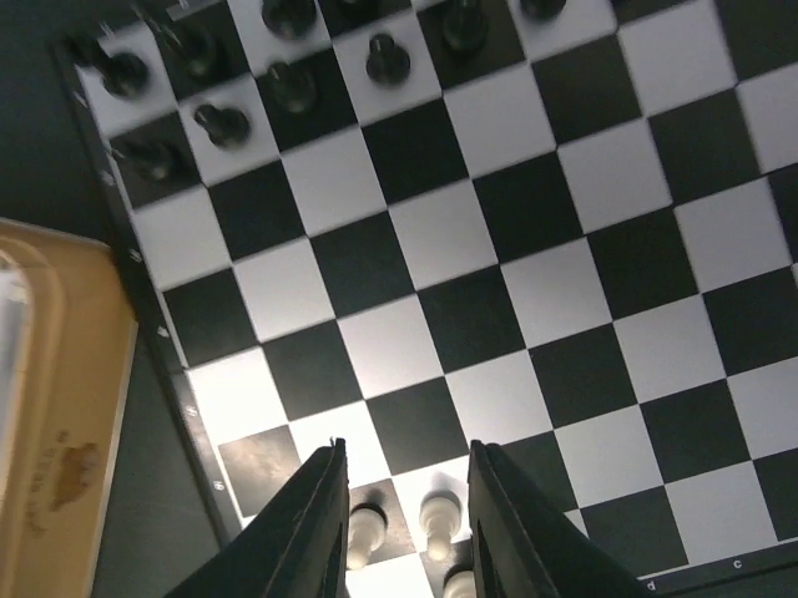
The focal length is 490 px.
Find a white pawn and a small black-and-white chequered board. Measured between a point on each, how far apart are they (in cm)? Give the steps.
White pawn: at (439, 517), depth ≈ 18.3 cm
Small black-and-white chequered board: at (528, 248), depth ≈ 17.4 cm
Offset across the image ≈ 10.5 cm
Depth offset = 18.3 − 17.4 = 0.9 cm
Distance = √(offset across the image² + depth offset²) = √(10.5² + 0.9²) = 10.5 cm
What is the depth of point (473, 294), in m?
0.18
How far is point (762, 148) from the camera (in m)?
0.17
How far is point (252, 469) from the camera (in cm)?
19.1
